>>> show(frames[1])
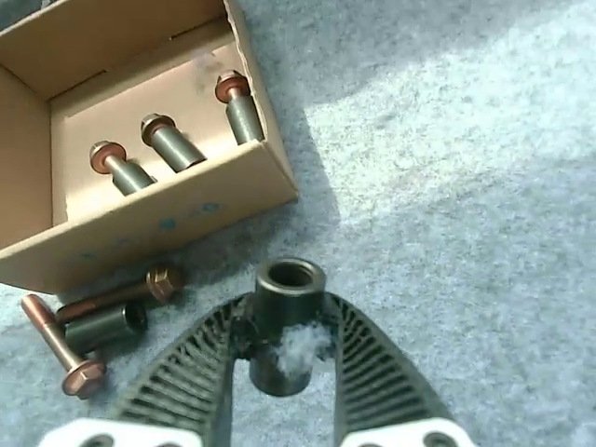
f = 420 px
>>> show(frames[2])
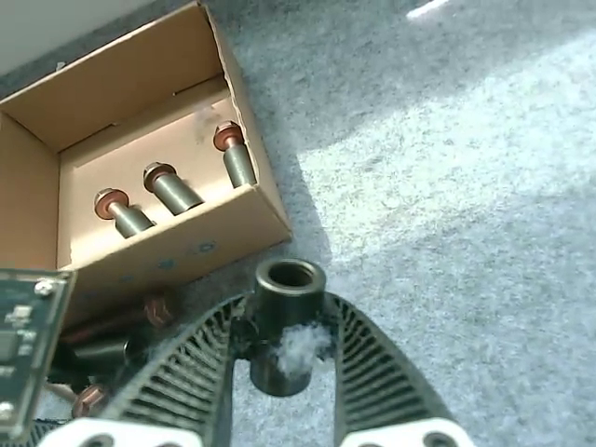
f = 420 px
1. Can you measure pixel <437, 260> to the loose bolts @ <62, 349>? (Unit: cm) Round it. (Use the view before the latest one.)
roughly 19 cm
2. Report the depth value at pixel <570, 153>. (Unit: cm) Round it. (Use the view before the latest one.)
Maybe 19 cm.
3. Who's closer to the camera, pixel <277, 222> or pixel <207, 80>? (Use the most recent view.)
pixel <277, 222>
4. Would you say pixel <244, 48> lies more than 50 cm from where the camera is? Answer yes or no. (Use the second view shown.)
No
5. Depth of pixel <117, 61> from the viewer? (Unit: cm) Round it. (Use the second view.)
It's about 27 cm away.
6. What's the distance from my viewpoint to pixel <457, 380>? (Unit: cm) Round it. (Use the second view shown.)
I'd estimate 17 cm.
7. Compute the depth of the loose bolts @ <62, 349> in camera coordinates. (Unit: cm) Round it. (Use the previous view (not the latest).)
It's about 21 cm away.
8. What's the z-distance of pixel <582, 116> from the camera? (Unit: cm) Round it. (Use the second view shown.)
The depth is 21 cm.
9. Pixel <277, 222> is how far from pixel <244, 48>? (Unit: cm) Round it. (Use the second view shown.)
Somewhere around 16 cm.
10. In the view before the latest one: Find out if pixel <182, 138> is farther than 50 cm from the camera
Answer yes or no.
No
